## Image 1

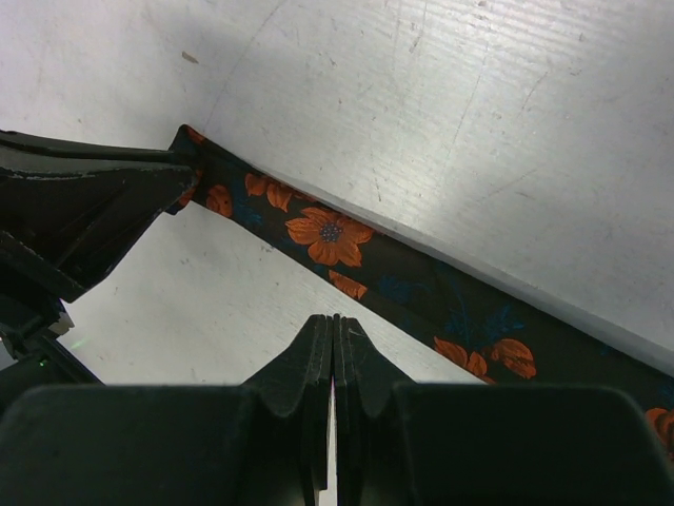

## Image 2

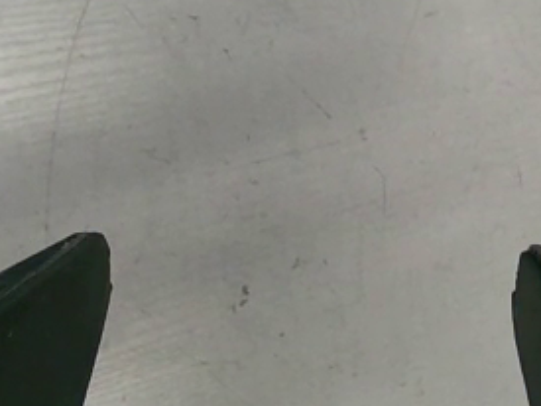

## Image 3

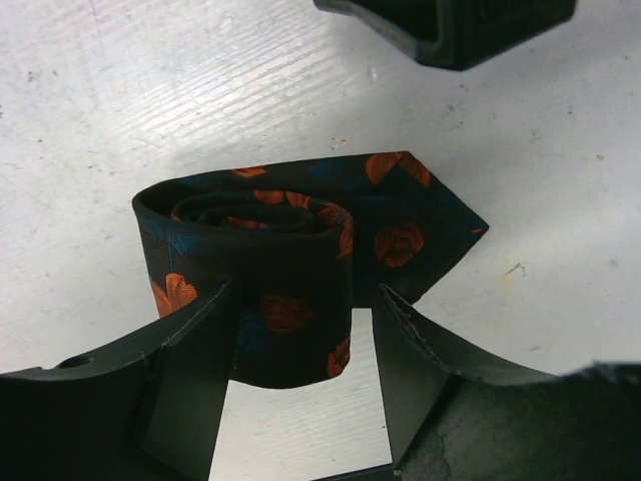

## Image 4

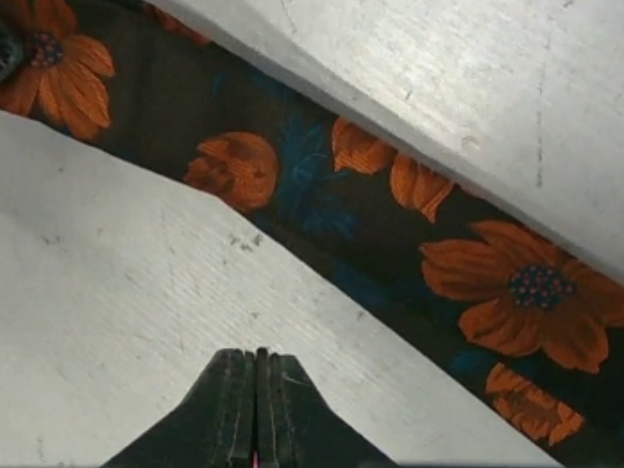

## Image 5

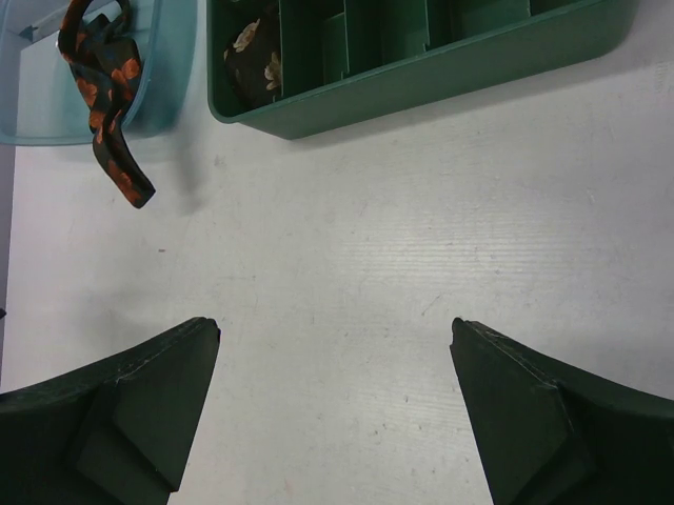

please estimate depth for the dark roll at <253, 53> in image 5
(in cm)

roughly 34 cm

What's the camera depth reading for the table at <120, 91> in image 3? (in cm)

roughly 18 cm

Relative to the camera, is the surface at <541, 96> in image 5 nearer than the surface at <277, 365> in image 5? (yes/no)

yes

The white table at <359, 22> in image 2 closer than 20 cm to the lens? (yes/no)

no

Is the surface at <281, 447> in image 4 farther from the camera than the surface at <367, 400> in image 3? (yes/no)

no

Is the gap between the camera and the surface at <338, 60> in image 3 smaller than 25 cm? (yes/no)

yes

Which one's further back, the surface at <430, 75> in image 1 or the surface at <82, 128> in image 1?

the surface at <82, 128> in image 1

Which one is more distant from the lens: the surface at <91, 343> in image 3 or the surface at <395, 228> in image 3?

the surface at <91, 343> in image 3

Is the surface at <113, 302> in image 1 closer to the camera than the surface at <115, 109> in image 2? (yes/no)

no

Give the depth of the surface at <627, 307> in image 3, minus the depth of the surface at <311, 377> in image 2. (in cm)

-12 cm

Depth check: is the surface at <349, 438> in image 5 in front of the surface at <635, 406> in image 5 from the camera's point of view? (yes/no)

no

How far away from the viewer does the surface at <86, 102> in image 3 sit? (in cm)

roughly 18 cm

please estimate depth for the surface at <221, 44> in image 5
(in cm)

roughly 35 cm

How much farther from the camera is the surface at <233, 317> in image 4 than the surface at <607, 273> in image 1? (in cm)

5 cm

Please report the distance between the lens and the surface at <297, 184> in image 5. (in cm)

roughly 39 cm

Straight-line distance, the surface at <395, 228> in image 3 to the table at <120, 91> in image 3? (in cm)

roughly 14 cm

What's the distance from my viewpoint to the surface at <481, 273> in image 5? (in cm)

roughly 30 cm

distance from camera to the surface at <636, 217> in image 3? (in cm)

roughly 18 cm

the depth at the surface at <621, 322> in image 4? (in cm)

roughly 15 cm

